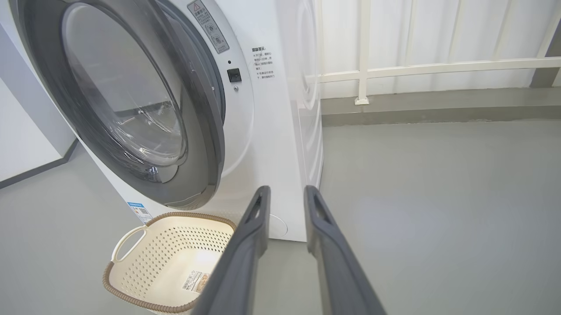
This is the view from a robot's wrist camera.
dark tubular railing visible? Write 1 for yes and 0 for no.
0
Where in the image can you see the white railing?
x=363, y=70
